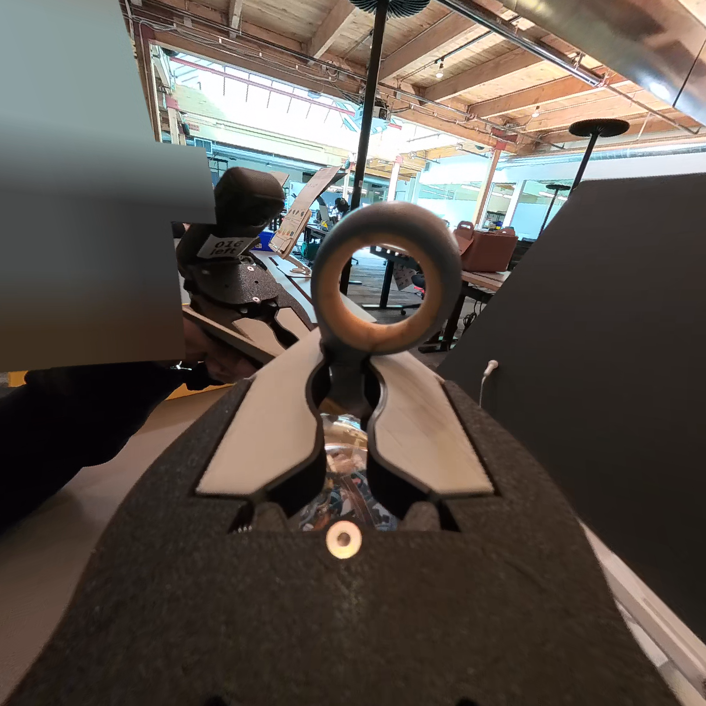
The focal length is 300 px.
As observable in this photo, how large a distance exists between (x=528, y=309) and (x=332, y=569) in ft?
1.21

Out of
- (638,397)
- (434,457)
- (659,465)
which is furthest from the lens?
(638,397)

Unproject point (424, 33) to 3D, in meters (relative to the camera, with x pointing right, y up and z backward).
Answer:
(0.980, 4.358, -4.037)

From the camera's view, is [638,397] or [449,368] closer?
[638,397]

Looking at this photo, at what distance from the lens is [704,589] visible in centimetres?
17.2

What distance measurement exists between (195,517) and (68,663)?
2.2 cm

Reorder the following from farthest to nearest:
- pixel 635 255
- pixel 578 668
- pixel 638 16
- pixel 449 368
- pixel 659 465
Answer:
pixel 638 16
pixel 449 368
pixel 635 255
pixel 659 465
pixel 578 668

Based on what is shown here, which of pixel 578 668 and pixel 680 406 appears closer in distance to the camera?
pixel 578 668

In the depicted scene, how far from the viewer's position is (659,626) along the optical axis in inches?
6.70

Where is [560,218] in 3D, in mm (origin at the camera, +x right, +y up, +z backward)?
(248, 161, -355)

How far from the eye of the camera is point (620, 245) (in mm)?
283

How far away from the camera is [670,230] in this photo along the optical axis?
252 mm

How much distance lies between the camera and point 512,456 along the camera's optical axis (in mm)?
72

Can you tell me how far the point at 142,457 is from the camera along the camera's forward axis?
1.295 ft

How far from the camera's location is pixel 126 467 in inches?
14.80

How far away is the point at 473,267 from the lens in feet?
7.13

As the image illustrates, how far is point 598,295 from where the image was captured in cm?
28.1

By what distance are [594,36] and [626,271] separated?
12.395 ft

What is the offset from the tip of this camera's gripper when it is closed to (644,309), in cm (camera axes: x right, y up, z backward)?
(24.2, 2.2, -9.3)

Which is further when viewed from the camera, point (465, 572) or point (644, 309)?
point (644, 309)

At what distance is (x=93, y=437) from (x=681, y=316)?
51.9 cm

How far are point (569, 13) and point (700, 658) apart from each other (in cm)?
380.3

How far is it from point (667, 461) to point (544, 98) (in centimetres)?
668.6

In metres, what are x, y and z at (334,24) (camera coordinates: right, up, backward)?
(-0.244, 4.397, -3.964)

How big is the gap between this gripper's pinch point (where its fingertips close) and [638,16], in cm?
431.2

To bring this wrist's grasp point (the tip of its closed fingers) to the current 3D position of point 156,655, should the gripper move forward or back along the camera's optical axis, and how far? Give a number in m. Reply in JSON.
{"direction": "back", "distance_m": 0.113}

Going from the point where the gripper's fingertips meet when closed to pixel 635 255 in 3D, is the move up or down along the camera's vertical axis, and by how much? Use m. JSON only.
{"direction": "up", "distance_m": 0.074}
